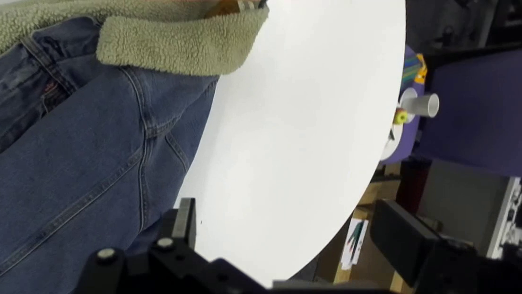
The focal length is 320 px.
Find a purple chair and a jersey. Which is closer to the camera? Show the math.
Purple chair: at (479, 109), depth ≈ 123.2 cm
Jersey: at (47, 189), depth ≈ 40.1 cm
Depths: 40.1 < 123.2
Answer: jersey
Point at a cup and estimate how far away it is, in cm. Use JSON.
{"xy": [421, 105], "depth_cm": 123.8}
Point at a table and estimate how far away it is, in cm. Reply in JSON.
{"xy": [299, 119], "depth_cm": 75.5}
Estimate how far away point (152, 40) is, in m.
0.413
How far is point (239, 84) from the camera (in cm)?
65.4
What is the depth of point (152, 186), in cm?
47.4
